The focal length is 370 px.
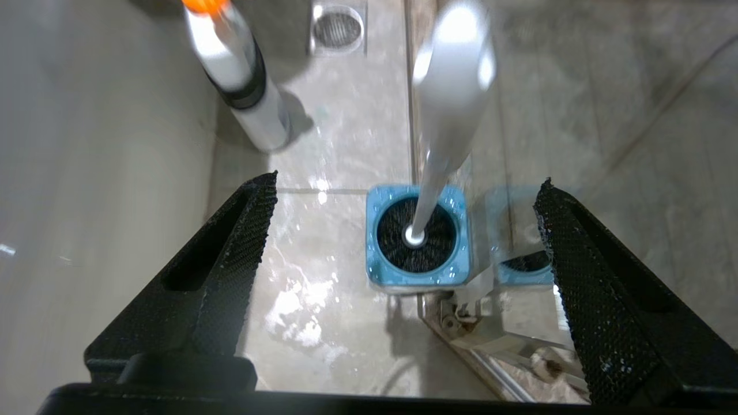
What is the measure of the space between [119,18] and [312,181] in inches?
11.52

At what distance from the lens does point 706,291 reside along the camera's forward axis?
515 mm

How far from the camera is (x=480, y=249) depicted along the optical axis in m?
0.342

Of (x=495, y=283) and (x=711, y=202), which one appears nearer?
(x=495, y=283)

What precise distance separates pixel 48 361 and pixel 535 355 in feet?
1.169

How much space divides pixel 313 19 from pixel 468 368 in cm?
59.6

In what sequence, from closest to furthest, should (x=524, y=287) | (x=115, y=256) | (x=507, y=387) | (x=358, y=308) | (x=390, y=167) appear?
1. (x=524, y=287)
2. (x=115, y=256)
3. (x=507, y=387)
4. (x=358, y=308)
5. (x=390, y=167)

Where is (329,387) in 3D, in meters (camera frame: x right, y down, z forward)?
(-0.055, 0.240, 0.496)

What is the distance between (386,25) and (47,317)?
59.6 centimetres

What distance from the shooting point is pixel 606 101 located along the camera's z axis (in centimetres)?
59.2

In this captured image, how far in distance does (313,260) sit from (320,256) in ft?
0.037

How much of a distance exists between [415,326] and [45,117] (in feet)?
1.471

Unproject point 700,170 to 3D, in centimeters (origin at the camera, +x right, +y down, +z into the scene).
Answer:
(50.8, -5.7, 56.3)

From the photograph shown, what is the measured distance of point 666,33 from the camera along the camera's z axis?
2.080 ft

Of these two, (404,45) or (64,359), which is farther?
(404,45)

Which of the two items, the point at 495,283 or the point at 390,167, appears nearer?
the point at 495,283

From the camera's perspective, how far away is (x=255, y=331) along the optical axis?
505 millimetres

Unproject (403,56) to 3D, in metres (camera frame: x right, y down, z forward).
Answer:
(0.056, -0.252, 0.617)

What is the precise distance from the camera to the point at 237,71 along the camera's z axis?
1.231 ft

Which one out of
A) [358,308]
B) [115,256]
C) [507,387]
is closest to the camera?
[115,256]

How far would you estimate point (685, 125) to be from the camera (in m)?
0.582

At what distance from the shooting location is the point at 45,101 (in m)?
0.252

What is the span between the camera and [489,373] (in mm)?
458
